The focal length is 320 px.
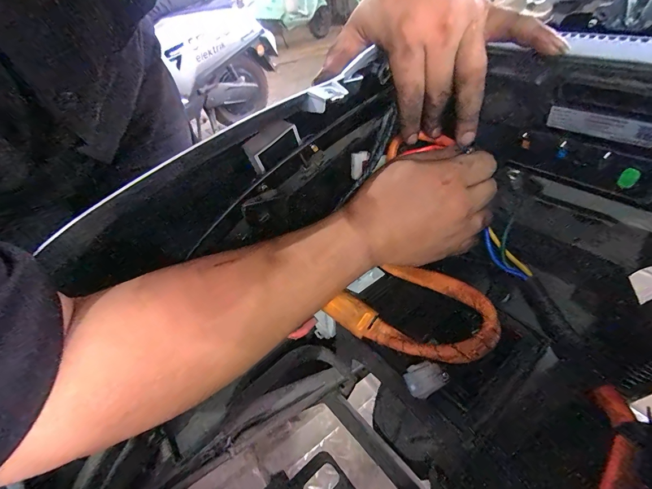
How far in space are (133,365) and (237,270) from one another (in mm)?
78

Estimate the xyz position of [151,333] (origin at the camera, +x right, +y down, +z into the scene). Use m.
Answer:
(-0.097, 0.050, 0.175)

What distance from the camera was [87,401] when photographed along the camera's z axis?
152 mm

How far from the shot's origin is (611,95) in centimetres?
19.3

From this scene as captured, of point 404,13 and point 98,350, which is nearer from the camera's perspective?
point 98,350

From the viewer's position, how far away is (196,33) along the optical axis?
1.651 meters

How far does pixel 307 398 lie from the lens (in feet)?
1.567

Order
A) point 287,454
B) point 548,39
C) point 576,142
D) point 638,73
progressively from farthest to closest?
point 287,454 > point 576,142 > point 548,39 > point 638,73

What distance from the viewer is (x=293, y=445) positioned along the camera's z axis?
731 millimetres

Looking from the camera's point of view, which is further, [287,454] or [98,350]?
[287,454]

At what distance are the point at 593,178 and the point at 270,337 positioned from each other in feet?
0.883

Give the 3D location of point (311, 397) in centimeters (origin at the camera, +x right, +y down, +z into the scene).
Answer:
(-2.3, 23.2, 47.8)

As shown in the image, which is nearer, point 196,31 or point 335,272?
point 335,272

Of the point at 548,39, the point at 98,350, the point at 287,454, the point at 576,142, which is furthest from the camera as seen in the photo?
the point at 287,454

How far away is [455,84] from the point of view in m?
0.235

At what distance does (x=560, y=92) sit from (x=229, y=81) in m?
2.071

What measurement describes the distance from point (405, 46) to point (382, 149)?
7.5 centimetres

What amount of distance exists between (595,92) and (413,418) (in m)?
0.381

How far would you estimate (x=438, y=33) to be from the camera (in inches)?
8.60

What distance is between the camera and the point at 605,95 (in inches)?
7.70

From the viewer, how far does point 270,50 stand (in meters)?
2.004

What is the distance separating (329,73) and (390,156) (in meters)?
0.093

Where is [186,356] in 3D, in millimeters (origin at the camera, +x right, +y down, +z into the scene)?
(-80, 64, 180)
